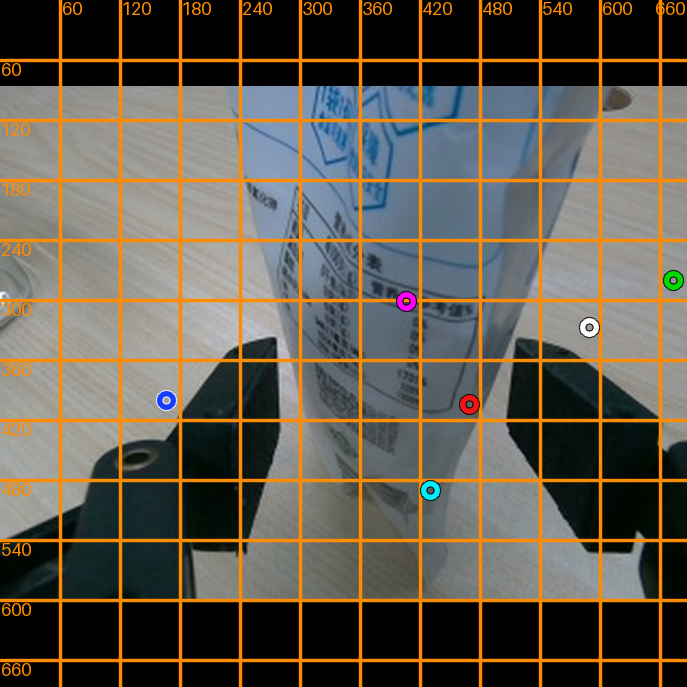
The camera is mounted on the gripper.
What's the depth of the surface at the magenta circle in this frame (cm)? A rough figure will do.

6

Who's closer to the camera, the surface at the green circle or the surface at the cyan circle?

surface at the cyan circle

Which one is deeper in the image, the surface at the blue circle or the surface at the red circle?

surface at the blue circle

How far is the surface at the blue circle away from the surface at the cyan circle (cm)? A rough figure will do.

12

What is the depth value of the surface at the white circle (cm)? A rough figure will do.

20

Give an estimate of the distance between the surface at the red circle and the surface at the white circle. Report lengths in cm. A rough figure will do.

16

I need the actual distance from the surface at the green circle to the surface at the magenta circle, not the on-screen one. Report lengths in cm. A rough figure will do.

22

